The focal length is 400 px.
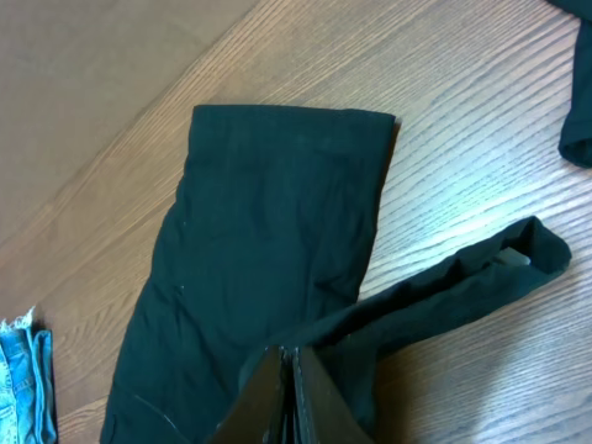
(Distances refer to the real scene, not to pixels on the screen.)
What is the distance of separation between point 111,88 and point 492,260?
1.731 feet

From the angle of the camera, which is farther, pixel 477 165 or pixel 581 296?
pixel 477 165

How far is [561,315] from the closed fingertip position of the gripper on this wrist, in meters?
0.318

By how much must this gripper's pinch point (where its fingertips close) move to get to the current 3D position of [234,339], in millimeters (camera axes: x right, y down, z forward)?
(-71, 106, 382)

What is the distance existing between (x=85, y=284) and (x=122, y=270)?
0.097 metres

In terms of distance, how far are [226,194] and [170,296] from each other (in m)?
0.162

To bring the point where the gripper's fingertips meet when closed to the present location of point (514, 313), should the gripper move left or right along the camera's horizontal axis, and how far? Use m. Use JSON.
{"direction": "right", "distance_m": 0.188}

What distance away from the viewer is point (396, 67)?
0.417 m

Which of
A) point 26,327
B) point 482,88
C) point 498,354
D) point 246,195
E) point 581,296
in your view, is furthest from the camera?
point 26,327

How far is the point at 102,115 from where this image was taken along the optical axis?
0.597m

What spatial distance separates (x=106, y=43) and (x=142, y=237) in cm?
26.5

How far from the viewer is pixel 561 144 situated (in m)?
0.313

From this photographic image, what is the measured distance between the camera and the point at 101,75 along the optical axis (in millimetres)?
530

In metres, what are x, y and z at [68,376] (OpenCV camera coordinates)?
(-0.375, 0.255, 0.648)

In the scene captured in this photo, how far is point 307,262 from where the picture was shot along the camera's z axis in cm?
43.7

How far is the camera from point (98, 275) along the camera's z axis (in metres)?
0.635

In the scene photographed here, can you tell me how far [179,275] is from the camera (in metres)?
0.531

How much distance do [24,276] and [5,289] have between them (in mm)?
73

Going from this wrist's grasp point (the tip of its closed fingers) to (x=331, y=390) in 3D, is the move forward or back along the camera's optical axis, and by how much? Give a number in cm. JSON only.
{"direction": "back", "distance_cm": 2.6}

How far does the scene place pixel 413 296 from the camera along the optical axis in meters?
0.358

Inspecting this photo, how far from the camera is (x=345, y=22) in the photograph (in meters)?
0.453

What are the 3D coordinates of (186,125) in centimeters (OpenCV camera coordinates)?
(-15.6, -13.8, 56.8)

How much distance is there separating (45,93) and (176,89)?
0.565ft

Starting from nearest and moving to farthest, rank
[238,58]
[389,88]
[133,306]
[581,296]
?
[581,296] < [389,88] < [238,58] < [133,306]

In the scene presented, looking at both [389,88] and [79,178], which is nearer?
[389,88]

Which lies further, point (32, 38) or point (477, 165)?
point (32, 38)

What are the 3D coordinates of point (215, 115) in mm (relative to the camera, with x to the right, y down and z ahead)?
(-106, -140, 521)
